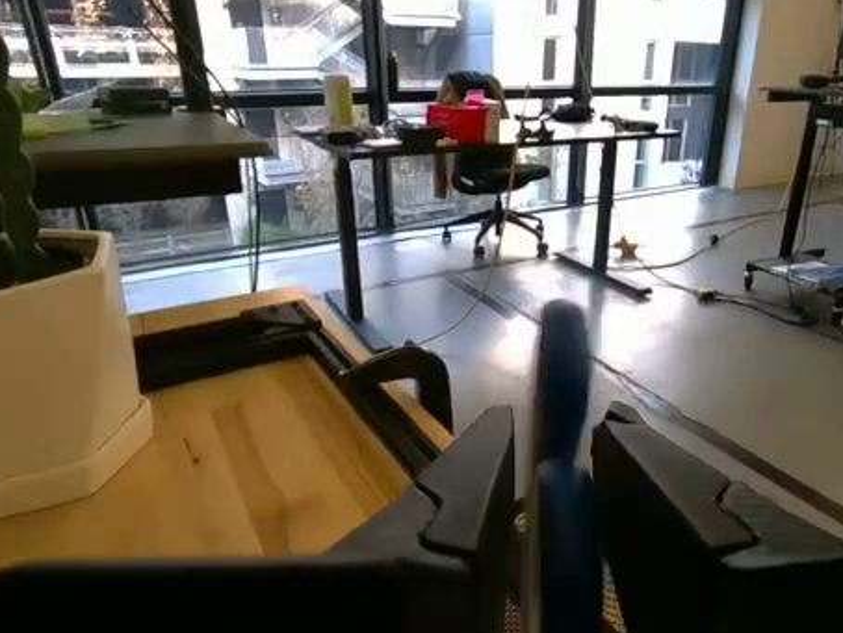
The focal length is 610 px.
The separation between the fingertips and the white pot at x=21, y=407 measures 35.2 cm.
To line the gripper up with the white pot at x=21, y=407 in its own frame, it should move 27.4 cm left and 10.0 cm down.
